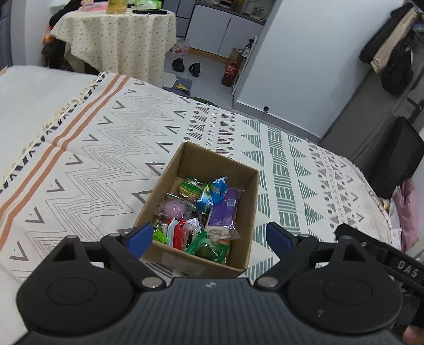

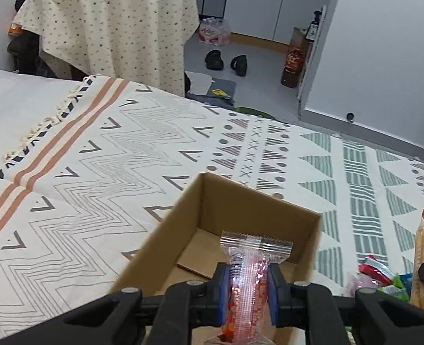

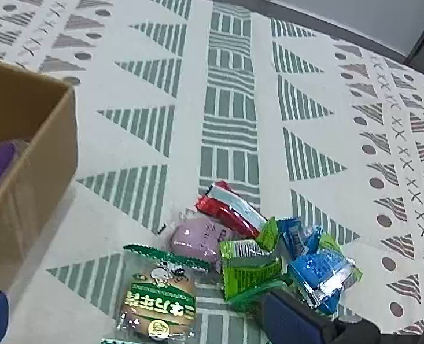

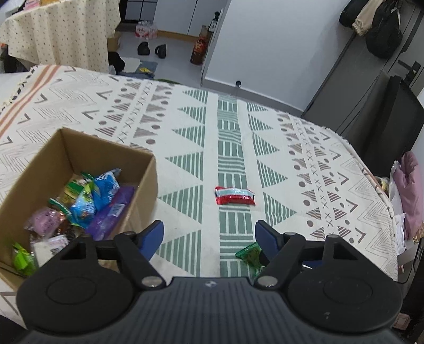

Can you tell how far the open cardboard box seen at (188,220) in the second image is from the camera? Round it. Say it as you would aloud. fourteen inches
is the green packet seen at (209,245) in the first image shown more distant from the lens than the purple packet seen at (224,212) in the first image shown no
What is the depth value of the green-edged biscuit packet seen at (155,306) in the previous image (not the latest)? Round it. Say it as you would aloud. ten inches
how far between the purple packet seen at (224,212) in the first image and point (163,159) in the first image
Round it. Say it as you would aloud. eight inches
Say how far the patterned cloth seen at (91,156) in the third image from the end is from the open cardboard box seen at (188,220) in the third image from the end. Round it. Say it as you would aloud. eleven inches
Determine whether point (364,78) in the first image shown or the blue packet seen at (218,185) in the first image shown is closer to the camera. the blue packet seen at (218,185) in the first image shown
